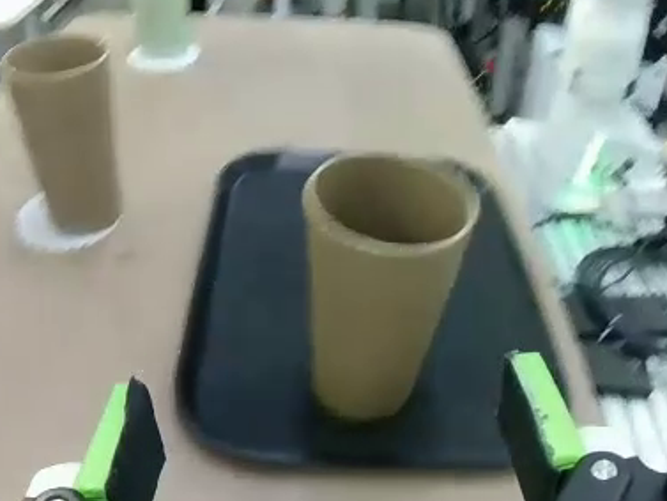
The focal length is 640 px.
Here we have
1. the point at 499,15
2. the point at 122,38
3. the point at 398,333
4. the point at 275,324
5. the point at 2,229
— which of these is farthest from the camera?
the point at 499,15

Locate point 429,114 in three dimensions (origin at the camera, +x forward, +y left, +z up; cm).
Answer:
(72.9, -11.3, 15.7)

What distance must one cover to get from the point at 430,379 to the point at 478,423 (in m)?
0.048

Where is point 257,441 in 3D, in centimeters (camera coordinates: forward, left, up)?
(38.9, 4.6, -12.1)

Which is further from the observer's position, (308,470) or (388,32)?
(388,32)

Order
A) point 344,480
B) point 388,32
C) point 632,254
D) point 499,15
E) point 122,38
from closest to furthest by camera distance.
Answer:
point 344,480 < point 632,254 < point 122,38 < point 388,32 < point 499,15

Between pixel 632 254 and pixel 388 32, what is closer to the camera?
pixel 632 254

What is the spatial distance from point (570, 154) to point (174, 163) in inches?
22.12

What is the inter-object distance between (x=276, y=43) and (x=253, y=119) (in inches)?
8.64

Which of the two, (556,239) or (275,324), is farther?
(556,239)

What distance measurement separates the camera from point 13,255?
493mm

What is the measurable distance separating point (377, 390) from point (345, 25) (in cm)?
70.0

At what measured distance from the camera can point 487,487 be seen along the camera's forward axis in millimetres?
378

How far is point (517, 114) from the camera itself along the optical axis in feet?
7.953

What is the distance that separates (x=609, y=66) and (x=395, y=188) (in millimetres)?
576

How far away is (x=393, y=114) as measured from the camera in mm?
723

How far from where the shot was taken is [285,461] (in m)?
0.372

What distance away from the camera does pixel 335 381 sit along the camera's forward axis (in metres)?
0.386

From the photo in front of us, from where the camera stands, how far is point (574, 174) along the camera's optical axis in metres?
0.877

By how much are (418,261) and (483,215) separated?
302mm

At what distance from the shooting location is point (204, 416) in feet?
1.309

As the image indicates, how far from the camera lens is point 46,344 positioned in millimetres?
428

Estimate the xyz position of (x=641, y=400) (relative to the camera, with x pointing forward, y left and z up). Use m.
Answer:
(0.612, -0.325, -0.163)
